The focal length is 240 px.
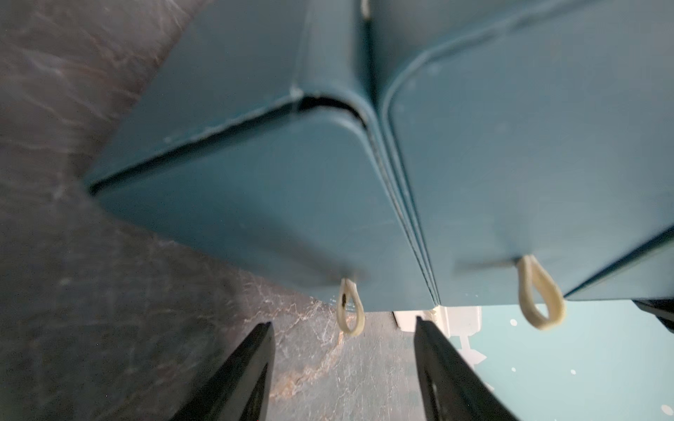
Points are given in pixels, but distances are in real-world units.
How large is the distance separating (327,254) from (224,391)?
0.150 ft

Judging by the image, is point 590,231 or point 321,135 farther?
point 590,231

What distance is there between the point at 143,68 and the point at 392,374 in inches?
14.99

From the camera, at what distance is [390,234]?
2.80 inches

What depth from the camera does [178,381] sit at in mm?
75

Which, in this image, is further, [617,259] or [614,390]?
[614,390]

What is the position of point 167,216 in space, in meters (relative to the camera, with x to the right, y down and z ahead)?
(-0.048, 0.003, 0.066)

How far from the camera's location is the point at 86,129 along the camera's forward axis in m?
0.063

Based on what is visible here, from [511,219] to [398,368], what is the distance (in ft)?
1.265

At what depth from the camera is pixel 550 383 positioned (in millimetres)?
532

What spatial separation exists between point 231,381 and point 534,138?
89 millimetres

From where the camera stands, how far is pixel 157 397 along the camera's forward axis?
0.226ft

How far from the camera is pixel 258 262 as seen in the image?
98 millimetres

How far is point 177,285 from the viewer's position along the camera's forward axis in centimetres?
7.9

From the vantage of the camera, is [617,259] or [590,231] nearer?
[590,231]

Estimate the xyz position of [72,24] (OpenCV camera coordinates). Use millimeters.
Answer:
(-74, -46, 65)

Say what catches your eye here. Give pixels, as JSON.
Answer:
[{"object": "lowest tab handle", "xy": [351, 307]}]

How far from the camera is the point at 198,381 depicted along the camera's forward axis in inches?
3.18
